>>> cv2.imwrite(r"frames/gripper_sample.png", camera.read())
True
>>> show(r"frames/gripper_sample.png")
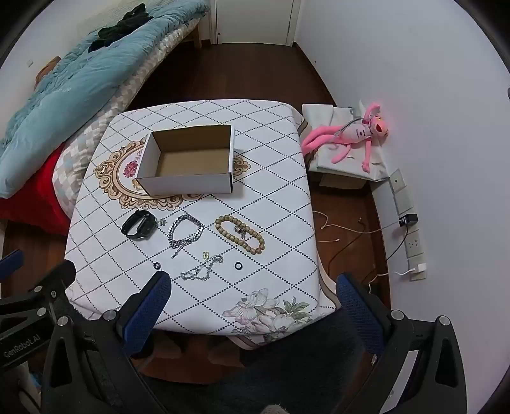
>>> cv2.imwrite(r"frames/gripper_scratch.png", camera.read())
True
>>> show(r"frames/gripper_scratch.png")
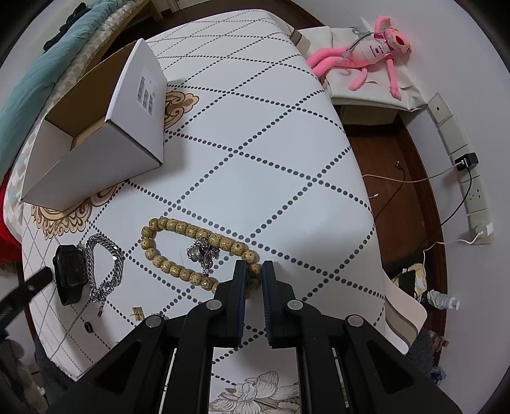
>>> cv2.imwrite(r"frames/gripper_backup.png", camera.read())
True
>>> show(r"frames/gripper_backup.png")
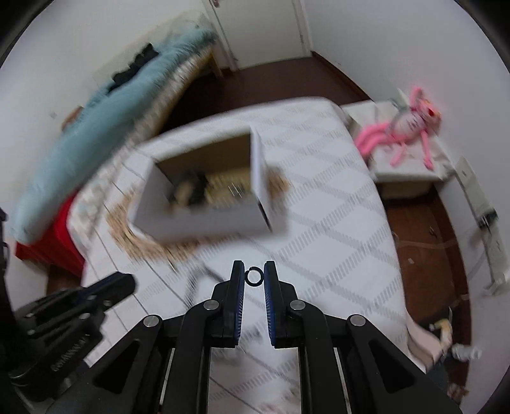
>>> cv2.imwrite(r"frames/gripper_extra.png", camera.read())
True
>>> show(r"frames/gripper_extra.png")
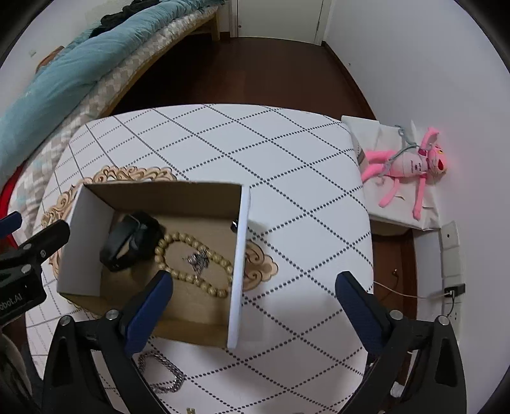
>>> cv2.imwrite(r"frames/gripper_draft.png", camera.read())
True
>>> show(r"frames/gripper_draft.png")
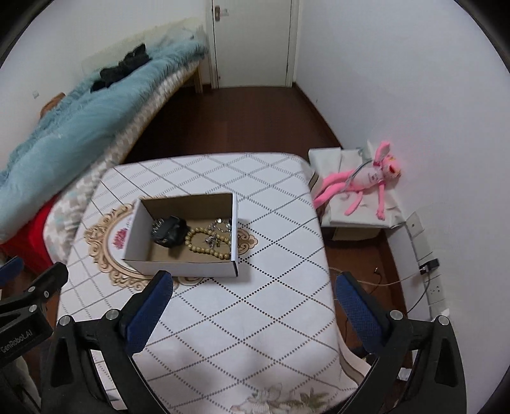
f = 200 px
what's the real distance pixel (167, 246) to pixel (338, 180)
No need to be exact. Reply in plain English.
The Euclidean distance from pixel (167, 246) to pixel (338, 180) measures 68 centimeters.

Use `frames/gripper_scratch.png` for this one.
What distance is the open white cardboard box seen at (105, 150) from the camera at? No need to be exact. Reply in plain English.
The distance from the camera to the open white cardboard box seen at (105, 150) comes out to 10 centimeters.

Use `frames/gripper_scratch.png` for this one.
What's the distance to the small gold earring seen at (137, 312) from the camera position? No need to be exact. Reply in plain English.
The estimated depth of the small gold earring seen at (137, 312) from the camera is 13 centimeters.

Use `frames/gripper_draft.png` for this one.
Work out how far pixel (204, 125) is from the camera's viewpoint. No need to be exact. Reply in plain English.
The distance from the camera to pixel (204, 125) comes out to 135 centimeters.

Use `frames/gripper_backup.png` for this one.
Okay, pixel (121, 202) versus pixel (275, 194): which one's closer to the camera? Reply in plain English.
The nearer to the camera, of pixel (121, 202) and pixel (275, 194), is pixel (275, 194).

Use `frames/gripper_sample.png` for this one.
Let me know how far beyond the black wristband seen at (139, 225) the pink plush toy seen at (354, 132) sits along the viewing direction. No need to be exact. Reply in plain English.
How much farther the pink plush toy seen at (354, 132) is than the black wristband seen at (139, 225) from the camera: 40 centimeters.

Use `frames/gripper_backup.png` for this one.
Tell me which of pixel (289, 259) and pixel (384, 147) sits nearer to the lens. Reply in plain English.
Between pixel (289, 259) and pixel (384, 147), the lens is nearest to pixel (289, 259).

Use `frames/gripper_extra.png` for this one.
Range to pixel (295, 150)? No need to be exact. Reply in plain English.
Seen from the camera, pixel (295, 150) lies at a depth of 24 centimeters.

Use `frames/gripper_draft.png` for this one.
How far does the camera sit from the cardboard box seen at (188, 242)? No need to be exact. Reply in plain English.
Seen from the camera, the cardboard box seen at (188, 242) lies at a depth of 33 centimeters.

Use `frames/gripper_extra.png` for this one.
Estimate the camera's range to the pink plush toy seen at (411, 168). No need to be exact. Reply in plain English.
The z-distance from the camera to the pink plush toy seen at (411, 168) is 47 centimeters.

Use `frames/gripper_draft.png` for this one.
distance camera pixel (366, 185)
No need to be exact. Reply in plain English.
Pixel (366, 185) has a depth from the camera of 70 centimeters.

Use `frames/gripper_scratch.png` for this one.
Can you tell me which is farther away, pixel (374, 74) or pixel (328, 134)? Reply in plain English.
From the camera's viewpoint, the farther of pixel (374, 74) and pixel (328, 134) is pixel (374, 74).

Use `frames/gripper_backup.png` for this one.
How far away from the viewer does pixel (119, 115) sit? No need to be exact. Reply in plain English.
The z-distance from the camera to pixel (119, 115) is 47 centimeters.

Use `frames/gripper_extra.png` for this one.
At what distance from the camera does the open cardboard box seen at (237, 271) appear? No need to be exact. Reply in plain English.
The open cardboard box seen at (237, 271) is at a depth of 12 centimeters.

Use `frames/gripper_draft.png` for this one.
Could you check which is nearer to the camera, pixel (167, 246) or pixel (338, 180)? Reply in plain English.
Checking pixel (167, 246) against pixel (338, 180), the one with less depth is pixel (167, 246).

